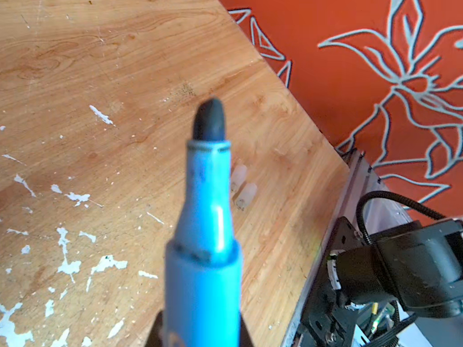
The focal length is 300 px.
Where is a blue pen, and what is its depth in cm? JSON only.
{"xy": [204, 250], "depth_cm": 5.6}
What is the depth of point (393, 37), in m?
0.53
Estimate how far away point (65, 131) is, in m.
0.29
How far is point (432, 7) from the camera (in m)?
0.48
